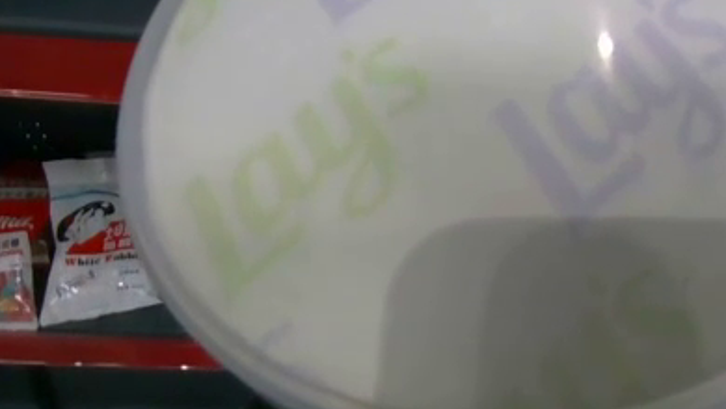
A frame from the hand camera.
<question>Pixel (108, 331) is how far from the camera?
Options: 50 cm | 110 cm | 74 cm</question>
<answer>74 cm</answer>
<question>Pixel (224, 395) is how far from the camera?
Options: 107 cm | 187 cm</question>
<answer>107 cm</answer>
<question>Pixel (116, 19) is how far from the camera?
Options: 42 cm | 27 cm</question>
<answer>42 cm</answer>
